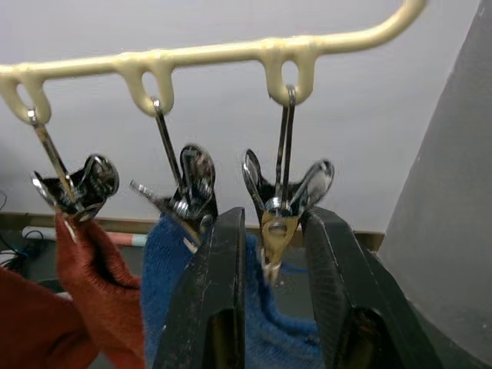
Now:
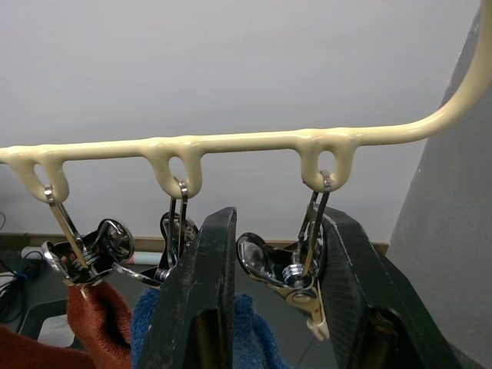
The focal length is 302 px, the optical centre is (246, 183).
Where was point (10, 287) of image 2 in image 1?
[11, 264]
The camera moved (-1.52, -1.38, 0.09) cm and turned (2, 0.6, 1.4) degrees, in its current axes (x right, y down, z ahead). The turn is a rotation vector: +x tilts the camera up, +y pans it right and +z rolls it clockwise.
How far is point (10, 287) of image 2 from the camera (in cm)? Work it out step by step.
In image 1: (11, 264)
Lens distortion: too large to triangulate
Estimated depth ≈ 93.1 cm
